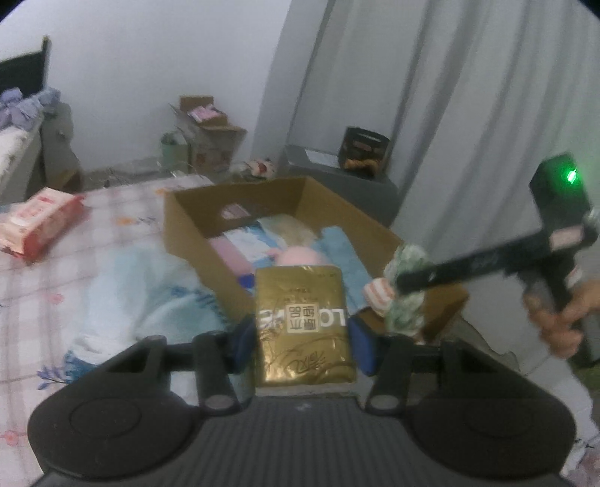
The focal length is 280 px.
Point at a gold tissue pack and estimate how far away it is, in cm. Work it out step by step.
Position in the image: (300, 301)
Edges: (257, 327), (345, 324)
Span in pixels = sqrt((345 - 257)^2 + (327 - 324)^2) = 88 px
Real span ≈ 4.3 cm
Distance = focal length * real span / span in pixels = 280 * 4.3 / 88 = 13.7 cm
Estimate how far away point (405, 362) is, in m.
0.08
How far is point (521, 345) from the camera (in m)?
1.03
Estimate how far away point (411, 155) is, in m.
1.26
